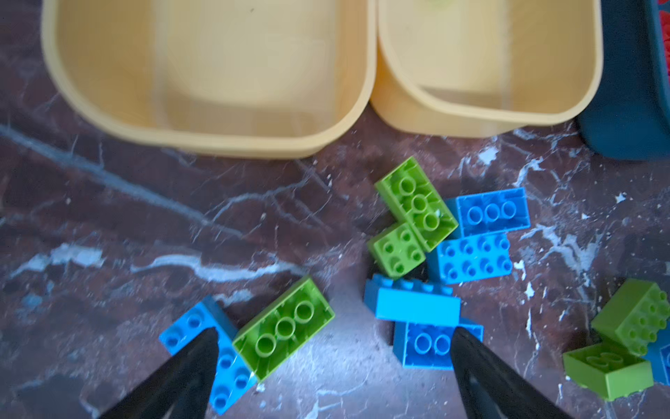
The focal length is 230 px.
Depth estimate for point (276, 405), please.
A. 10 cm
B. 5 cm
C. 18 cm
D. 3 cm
C
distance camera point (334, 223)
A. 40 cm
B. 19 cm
B
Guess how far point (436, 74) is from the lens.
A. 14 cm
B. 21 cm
B
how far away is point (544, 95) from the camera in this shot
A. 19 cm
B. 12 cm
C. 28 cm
A
